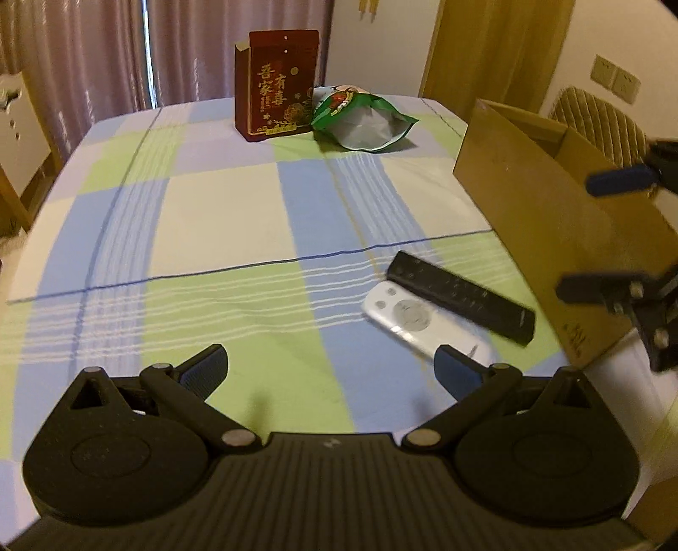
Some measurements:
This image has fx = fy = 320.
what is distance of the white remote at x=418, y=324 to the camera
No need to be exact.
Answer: Somewhere near 0.23 metres.
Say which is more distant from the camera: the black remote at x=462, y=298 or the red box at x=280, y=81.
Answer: The red box is the farther one.
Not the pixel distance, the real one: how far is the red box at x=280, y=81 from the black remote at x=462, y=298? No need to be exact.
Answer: Looks like 0.34 metres.
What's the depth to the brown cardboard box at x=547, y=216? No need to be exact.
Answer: Maybe 0.25 metres.
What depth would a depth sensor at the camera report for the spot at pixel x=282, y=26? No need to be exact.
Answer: The depth is 1.02 metres.
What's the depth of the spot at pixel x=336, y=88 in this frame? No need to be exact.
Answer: Maybe 0.42 metres.
